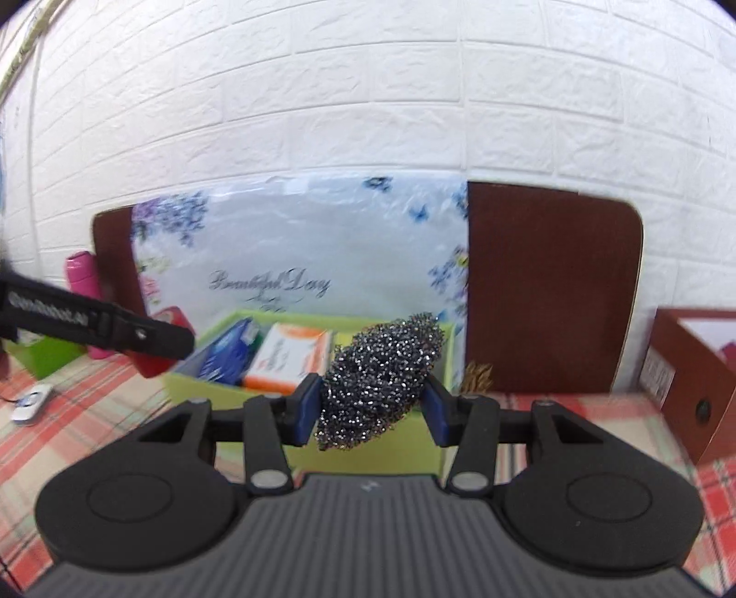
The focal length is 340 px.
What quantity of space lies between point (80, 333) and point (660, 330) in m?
0.506

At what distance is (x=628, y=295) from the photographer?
1.025 feet

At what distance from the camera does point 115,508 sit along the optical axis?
37 millimetres

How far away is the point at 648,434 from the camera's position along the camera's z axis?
0.837 feet

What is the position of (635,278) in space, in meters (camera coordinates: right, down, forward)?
(0.307, -0.022, 0.305)

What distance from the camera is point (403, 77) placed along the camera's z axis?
319 millimetres

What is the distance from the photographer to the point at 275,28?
32.2cm

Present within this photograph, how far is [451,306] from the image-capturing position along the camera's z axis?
0.366 metres

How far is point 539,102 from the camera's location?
0.294m

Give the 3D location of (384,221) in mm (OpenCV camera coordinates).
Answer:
(17, -80, 353)

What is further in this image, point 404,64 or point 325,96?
point 325,96

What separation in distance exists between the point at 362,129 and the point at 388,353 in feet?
0.981

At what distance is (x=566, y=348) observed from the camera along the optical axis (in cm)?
34.8

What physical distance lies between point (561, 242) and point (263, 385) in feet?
1.062

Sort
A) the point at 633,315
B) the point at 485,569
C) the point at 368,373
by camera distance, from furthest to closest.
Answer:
the point at 633,315
the point at 368,373
the point at 485,569

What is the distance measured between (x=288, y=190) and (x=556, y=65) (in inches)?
13.51

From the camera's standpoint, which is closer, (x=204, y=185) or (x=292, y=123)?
(x=292, y=123)

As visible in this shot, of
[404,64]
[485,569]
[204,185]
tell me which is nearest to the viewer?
[485,569]

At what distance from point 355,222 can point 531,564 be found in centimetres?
35.0

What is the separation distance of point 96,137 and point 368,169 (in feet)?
1.760

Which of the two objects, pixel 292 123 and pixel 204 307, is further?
pixel 204 307

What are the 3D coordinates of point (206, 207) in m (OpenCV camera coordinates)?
(-0.209, -0.116, 0.396)

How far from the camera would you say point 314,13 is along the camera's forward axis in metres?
0.307
